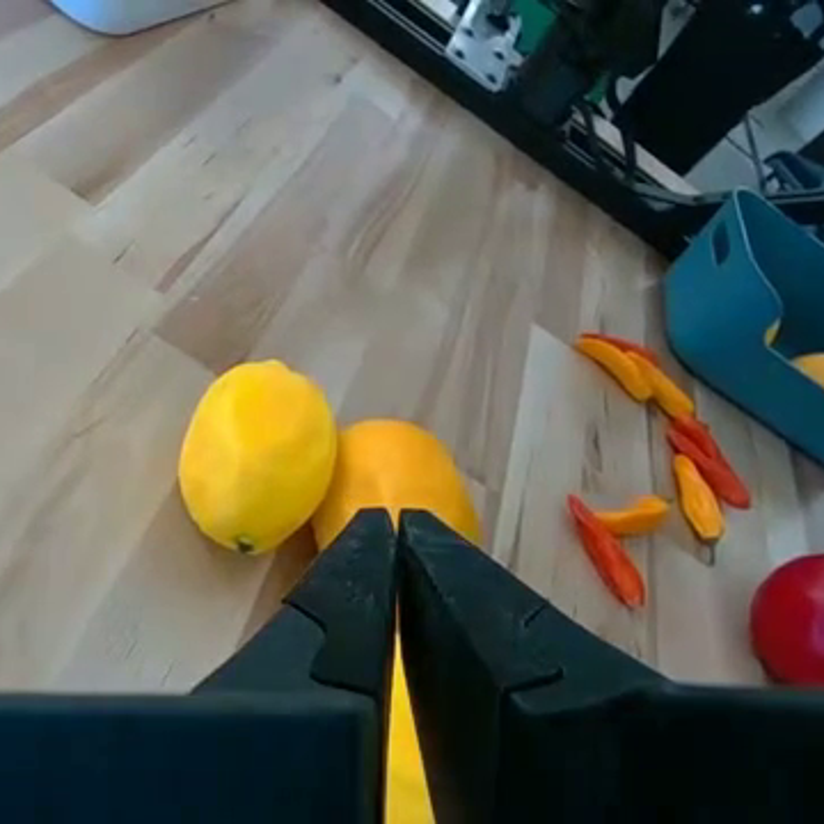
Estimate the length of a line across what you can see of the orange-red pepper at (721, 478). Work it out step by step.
Physical span ~ 5.8 cm
Edges: (673, 430), (747, 505)
Span in the image = sqrt((747 - 673)**2 + (505 - 430)**2) = 105 px
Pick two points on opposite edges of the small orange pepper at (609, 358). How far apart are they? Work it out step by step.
Physical span ~ 5.2 cm
Edges: (585, 337), (651, 394)
Span in the image = sqrt((651 - 585)**2 + (394 - 337)**2) = 87 px
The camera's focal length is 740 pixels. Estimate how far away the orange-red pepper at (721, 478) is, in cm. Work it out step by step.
Depth = focal length * physical span / span in the image = 740 * 5.8 / 105 = 40.9 cm
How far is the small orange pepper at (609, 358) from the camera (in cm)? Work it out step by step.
Depth = focal length * physical span / span in the image = 740 * 5.2 / 87 = 44.2 cm
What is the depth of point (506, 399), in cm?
38.6
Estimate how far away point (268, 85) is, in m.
0.445
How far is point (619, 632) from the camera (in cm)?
33.0
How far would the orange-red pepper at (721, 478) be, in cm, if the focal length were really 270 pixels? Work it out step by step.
Depth = focal length * physical span / span in the image = 270 * 5.8 / 105 = 14.9 cm
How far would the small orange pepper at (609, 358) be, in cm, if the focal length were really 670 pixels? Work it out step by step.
Depth = focal length * physical span / span in the image = 670 * 5.2 / 87 = 40.0 cm
